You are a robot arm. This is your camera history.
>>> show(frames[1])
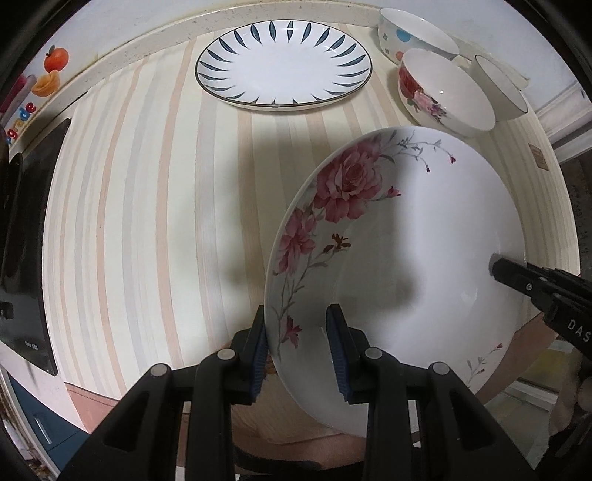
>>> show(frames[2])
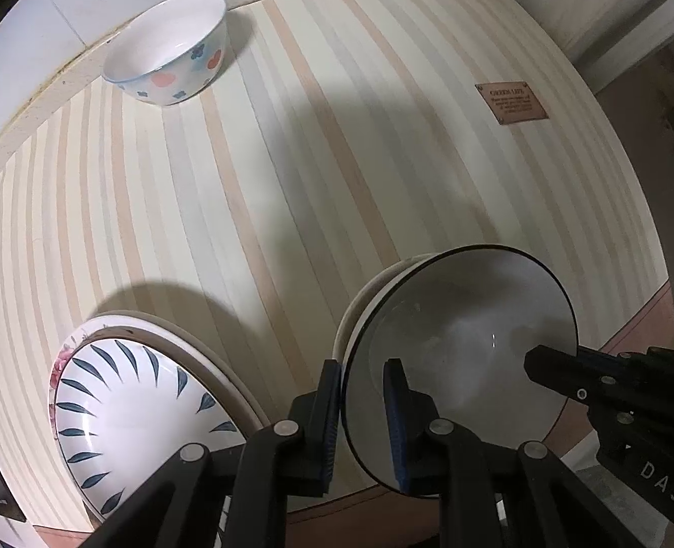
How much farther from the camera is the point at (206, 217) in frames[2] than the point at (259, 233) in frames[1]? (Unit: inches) 1.7 in
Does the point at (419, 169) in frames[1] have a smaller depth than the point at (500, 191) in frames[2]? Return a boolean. True
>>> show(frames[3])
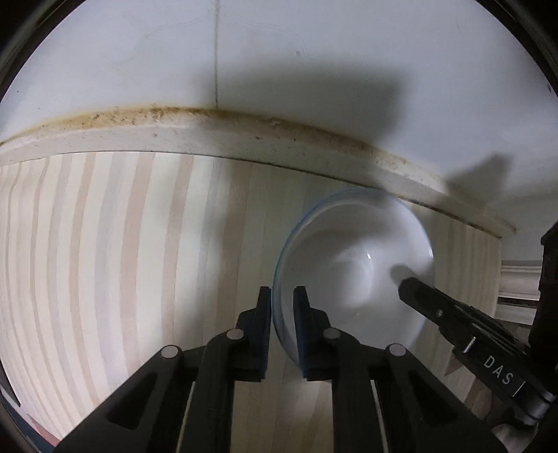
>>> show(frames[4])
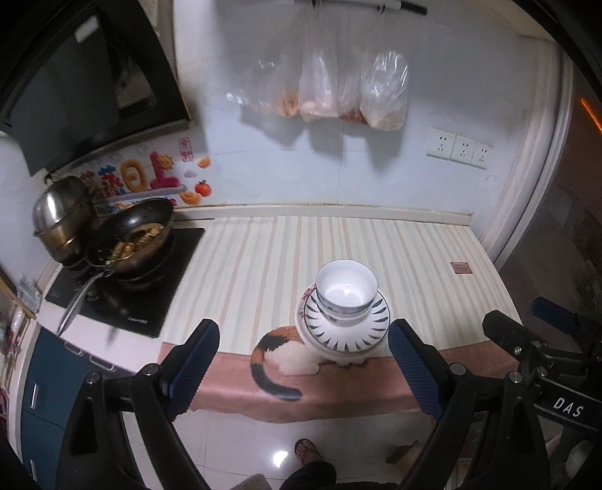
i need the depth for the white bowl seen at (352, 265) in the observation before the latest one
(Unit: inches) 5.9 in
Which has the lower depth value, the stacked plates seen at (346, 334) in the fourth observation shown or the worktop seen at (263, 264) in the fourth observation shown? The stacked plates
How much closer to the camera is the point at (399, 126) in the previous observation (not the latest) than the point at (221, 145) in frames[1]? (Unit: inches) 1.9 in
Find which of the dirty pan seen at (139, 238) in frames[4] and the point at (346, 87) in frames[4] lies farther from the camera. The dirty pan seen at (139, 238) in frames[4]
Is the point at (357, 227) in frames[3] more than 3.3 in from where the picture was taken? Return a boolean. True
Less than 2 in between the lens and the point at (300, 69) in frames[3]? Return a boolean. False
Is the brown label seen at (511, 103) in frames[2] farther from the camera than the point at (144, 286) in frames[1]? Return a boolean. True
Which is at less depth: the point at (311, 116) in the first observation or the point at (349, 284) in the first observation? The point at (349, 284) in the first observation
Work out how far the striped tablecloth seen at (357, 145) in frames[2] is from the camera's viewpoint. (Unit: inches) 8.8 in
